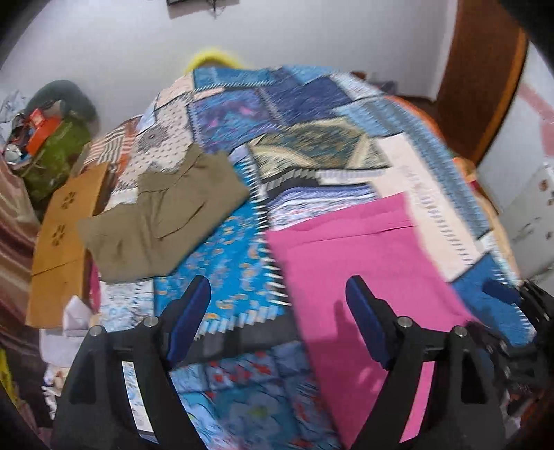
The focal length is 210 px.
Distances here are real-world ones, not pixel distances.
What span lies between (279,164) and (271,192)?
52mm

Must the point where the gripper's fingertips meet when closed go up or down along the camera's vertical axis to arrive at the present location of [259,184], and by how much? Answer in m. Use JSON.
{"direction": "up", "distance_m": 0.089}

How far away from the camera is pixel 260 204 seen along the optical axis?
10.76 inches

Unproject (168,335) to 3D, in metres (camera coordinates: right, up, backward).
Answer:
(-0.040, -0.041, -0.062)

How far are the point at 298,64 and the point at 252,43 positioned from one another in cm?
37.1

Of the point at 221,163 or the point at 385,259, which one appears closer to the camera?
the point at 385,259

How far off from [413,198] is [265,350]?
1.039 feet

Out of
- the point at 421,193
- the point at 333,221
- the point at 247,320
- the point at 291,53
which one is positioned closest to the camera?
the point at 247,320

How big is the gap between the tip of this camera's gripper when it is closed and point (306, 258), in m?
0.08

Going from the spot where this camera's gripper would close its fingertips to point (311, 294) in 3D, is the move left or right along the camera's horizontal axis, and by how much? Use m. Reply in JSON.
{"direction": "right", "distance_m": 0.030}

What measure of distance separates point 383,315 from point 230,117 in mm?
529

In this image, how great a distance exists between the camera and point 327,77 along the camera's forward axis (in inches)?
19.39

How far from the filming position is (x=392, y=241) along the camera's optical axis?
0.701ft

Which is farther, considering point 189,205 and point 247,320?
point 189,205

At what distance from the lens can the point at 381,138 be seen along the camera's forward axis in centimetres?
37.9

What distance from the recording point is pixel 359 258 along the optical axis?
0.665ft

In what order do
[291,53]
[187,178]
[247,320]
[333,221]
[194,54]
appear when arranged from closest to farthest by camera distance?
[247,320]
[333,221]
[187,178]
[194,54]
[291,53]

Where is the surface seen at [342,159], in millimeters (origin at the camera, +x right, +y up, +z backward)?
(108, 105, -332)

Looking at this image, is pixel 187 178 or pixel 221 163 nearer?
pixel 221 163

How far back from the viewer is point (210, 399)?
13.7cm

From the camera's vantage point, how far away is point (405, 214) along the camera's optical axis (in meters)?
0.25

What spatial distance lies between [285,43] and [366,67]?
0.72 m

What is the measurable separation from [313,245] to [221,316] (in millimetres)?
118

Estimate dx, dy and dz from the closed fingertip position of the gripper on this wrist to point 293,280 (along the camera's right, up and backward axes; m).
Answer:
(0.014, -0.018, -0.060)

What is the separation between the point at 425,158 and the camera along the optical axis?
347 millimetres

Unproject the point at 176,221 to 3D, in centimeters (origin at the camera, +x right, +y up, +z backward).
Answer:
(-17.4, 0.3, -33.5)

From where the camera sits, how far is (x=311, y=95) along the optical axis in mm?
478
